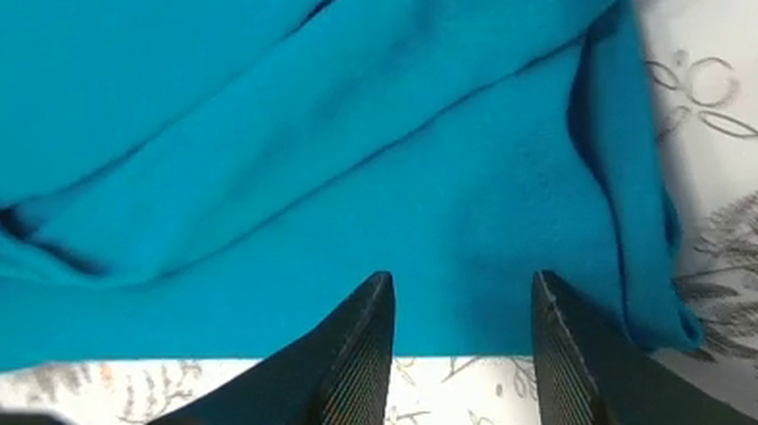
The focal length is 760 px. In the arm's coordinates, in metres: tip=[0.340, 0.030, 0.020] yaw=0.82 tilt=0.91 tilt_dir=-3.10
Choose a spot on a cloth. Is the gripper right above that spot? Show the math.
Cloth: pixel (274, 68)
Going straight down, the gripper lands at: (498, 272)
Gap right in the image ≈ -0.069 m
Gap up in the image ≈ 0.036 m
Image right, in the arm's axes = (cos(yaw), sin(yaw)) = (cos(0.82), sin(0.82)) = (0.682, 0.731)
Image up, in the arm's axes = (-sin(yaw), cos(yaw)) = (-0.731, 0.682)
Move = gap right × image right + gap up × image up = -0.069 × (0.682, 0.731) + 0.036 × (-0.731, 0.682) = (-0.073, -0.026) m
New position = tip + move = (0.340, 0.030) + (-0.073, -0.026) = (0.267, 0.004) m
Length of the move = √((-0.073)² + (-0.026)²) = 0.077 m
Lined up (within 0.02 m)? 0.077 ≥ 0.02, so no
